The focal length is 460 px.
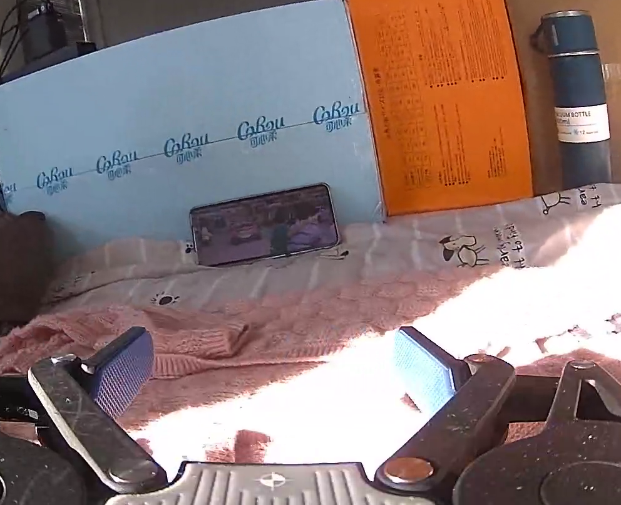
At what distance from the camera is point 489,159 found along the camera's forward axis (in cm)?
54.9

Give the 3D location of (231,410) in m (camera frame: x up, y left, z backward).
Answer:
(-0.084, 0.041, -0.236)

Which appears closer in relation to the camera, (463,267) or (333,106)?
(463,267)

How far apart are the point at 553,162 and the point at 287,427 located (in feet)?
1.586

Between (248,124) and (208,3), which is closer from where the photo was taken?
(248,124)

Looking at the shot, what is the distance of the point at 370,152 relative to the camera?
0.533m

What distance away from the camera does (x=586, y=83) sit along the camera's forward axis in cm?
42.2

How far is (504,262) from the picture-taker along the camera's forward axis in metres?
0.360

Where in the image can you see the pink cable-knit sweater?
(400, 302)

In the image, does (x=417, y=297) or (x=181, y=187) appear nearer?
(x=417, y=297)

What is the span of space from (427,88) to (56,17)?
20.38 inches

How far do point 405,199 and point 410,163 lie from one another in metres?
0.047

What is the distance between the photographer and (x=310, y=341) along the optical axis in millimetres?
288

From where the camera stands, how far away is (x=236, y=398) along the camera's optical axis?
0.808 ft

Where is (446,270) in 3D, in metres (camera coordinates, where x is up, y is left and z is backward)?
(-0.014, -0.102, -0.340)

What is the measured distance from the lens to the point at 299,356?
0.895 ft

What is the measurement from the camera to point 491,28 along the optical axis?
493mm

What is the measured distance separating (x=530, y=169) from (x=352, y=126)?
234 millimetres
